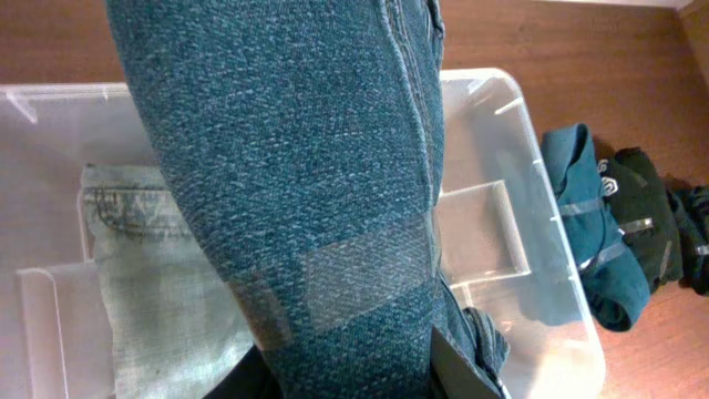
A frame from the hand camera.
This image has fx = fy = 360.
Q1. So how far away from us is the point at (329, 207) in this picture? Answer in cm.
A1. 6.5 cm

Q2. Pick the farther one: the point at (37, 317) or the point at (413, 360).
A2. the point at (37, 317)

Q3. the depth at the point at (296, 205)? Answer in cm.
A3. 6.3 cm

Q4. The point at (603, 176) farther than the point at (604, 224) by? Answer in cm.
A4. 6.3 cm

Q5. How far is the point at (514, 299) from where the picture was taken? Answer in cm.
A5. 43.6 cm

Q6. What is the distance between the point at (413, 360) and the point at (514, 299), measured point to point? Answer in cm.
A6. 42.2 cm

